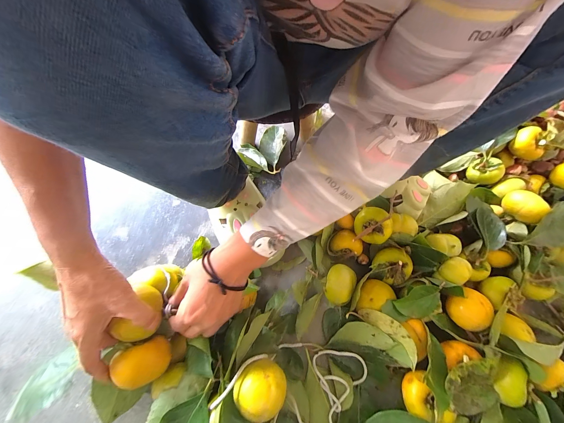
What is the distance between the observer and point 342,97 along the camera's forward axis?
0.780 feet

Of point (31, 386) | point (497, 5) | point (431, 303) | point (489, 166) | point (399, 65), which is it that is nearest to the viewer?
point (497, 5)

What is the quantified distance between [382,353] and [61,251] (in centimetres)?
45.7

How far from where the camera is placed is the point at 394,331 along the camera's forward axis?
38.6cm

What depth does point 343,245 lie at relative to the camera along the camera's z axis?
460mm

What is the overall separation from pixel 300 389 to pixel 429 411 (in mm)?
193

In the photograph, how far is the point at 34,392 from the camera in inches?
10.96

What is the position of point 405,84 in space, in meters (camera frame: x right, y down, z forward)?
(0.102, -0.105, 0.200)

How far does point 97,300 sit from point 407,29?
0.378 meters

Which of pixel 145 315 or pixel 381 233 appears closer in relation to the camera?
pixel 145 315

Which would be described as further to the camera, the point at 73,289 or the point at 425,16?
the point at 73,289

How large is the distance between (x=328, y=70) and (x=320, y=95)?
53 millimetres

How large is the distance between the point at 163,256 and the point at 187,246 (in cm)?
4.8

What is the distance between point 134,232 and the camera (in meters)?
0.508

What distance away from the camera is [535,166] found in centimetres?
56.3

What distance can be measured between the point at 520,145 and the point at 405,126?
50.1 centimetres

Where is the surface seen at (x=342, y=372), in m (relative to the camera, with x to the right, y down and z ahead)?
(0.101, 0.269, 0.403)

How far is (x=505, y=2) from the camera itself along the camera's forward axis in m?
0.148

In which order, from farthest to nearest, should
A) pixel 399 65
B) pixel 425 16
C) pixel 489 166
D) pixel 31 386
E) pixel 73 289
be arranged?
1. pixel 489 166
2. pixel 31 386
3. pixel 73 289
4. pixel 399 65
5. pixel 425 16

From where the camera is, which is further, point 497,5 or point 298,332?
point 298,332

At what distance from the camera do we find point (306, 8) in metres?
0.171

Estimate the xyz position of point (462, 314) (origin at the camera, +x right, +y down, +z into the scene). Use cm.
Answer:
(31.4, 18.0, 41.9)

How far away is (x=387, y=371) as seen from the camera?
40.6 centimetres
